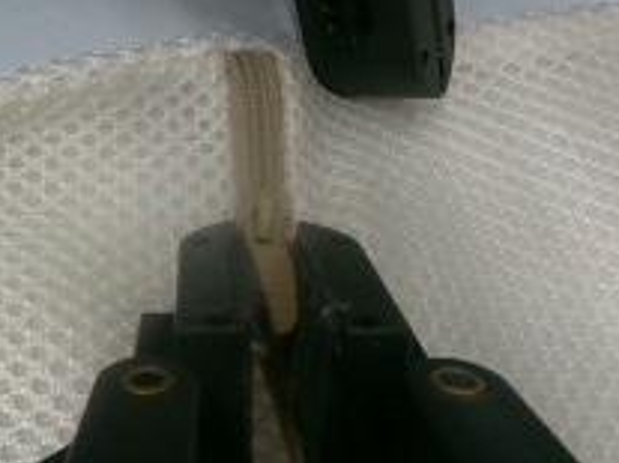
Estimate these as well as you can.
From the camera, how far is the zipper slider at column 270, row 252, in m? 0.103 meters
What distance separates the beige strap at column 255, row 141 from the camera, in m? 0.120 meters
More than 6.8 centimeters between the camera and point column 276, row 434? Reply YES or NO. YES
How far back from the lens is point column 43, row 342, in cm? 9.3 centimeters
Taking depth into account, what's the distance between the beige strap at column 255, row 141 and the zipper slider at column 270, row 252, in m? 0.026 meters
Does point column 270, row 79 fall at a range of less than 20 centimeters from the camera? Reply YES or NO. YES
